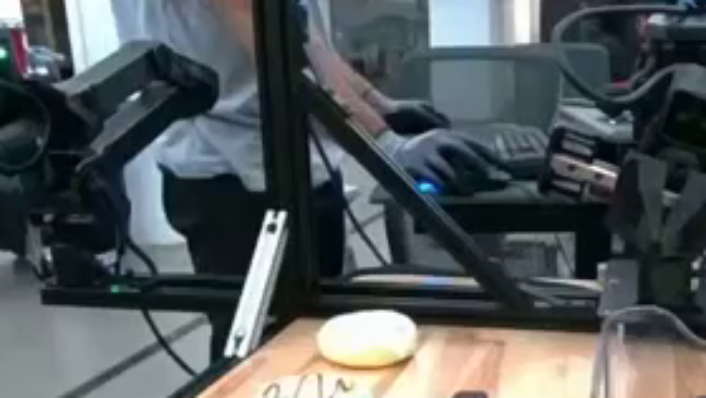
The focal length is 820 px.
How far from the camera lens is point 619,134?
57.6 cm

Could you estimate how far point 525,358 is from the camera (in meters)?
0.680

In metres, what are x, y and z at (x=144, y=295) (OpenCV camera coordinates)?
(-0.204, 0.100, 0.877)

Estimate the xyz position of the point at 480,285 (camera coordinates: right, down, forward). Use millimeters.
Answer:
(128, 87, 817)

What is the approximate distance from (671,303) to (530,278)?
15.7 cm

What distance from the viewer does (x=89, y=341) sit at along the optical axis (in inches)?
132.74

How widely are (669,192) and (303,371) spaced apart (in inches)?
13.07

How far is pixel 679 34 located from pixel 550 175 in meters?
0.140

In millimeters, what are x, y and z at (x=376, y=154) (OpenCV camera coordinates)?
(25, -39, 771)

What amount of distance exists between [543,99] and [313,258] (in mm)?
1243

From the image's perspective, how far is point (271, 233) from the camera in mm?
803

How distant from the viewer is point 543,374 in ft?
2.118

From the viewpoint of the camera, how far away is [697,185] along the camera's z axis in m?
0.530

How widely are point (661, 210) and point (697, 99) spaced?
80 mm

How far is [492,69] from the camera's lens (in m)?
2.029

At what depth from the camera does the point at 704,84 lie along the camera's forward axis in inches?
21.12

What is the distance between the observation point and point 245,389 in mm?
664
